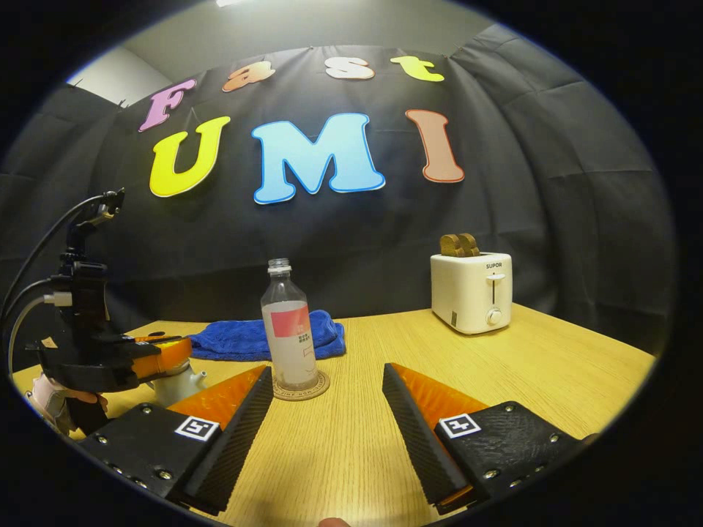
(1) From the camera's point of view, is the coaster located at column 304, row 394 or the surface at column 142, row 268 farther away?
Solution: The surface at column 142, row 268
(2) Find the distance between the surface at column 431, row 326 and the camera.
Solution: Approx. 49.2 centimetres
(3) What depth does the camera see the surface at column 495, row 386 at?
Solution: Approx. 22.4 centimetres
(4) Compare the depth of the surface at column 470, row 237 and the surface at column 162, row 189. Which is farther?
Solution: The surface at column 162, row 189
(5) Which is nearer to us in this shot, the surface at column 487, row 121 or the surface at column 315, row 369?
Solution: The surface at column 315, row 369
